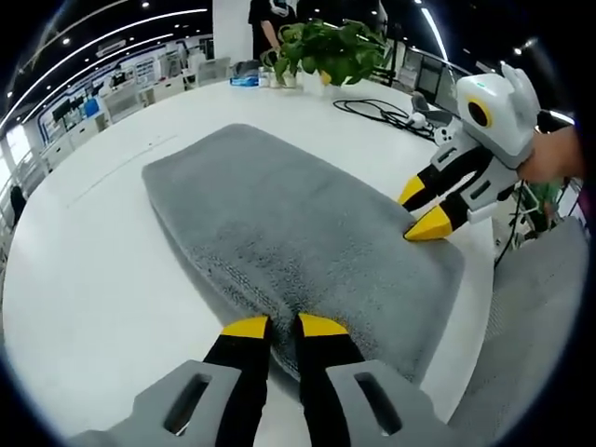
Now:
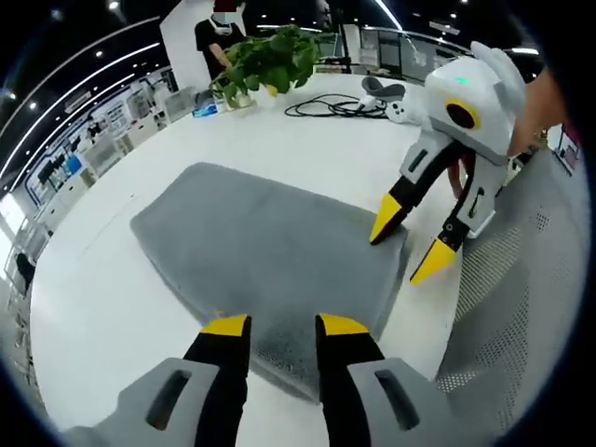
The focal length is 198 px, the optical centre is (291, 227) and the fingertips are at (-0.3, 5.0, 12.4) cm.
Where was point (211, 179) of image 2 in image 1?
[248, 141]
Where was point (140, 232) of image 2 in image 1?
[151, 181]
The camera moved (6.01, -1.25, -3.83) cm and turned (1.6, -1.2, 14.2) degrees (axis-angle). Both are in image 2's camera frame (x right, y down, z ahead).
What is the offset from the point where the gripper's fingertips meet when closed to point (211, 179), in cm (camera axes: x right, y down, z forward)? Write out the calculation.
In image 1: (248, 141)
Lens distortion: too large to triangulate
Depth ≈ 28.9 cm
Right of the camera ≈ -12.6 cm
Down from the camera ≈ -7.6 cm
Offset = (right, down, depth) - fingertips = (-12.6, -7.6, 28.9) - (-0.3, 5.0, 12.4) = (-12.3, -12.6, 16.5) cm
Is that point where the fingertips would close? no
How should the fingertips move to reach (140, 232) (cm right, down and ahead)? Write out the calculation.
In image 1: (151, 181)
Lens distortion: too large to triangulate
Depth ≈ 23.3 cm
Right of the camera ≈ -22.7 cm
Down from the camera ≈ 0.8 cm
Offset = (right, down, depth) - fingertips = (-22.7, 0.8, 23.3) - (-0.3, 5.0, 12.4) = (-22.4, -4.2, 10.9) cm
Is that point where the fingertips would close? no
